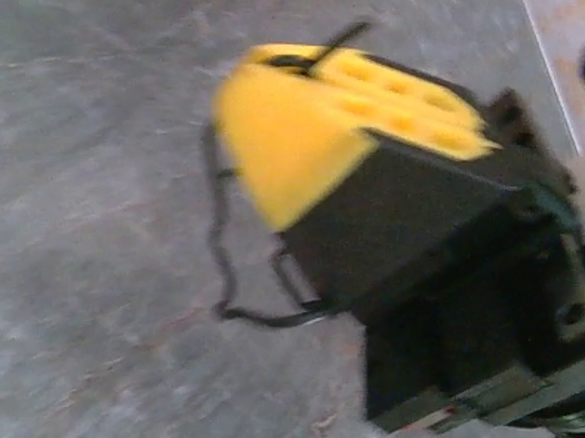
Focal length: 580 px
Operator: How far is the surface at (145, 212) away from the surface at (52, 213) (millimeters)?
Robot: 42 millimeters
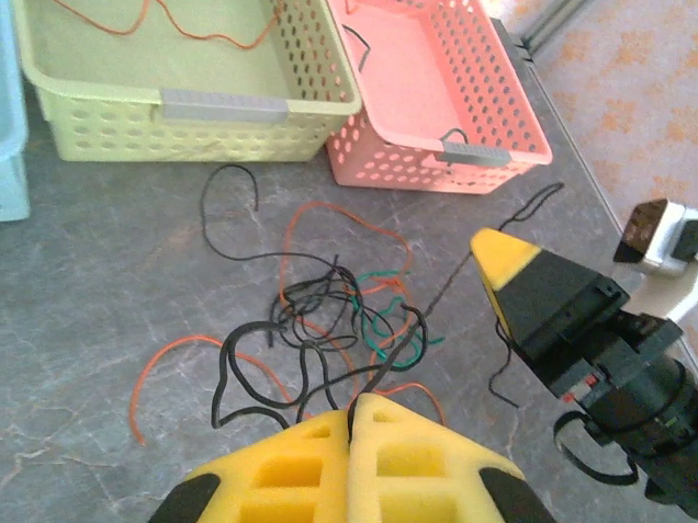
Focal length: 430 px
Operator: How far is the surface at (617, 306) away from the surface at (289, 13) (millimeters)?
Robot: 362 millimeters
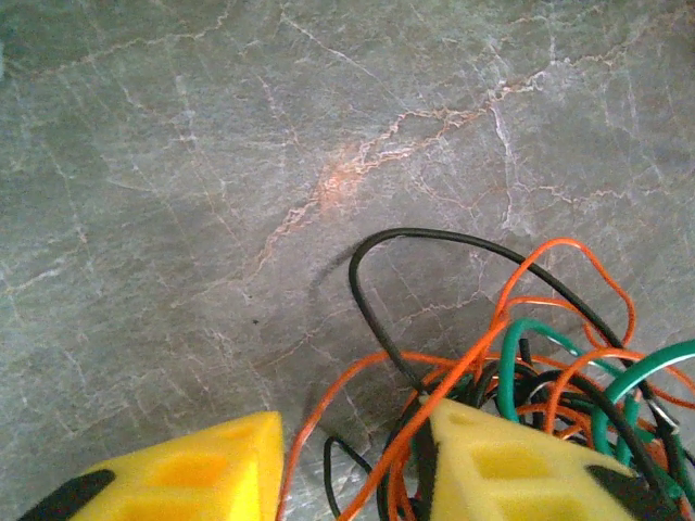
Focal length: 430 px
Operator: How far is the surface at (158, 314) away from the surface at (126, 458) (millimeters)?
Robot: 39 millimeters
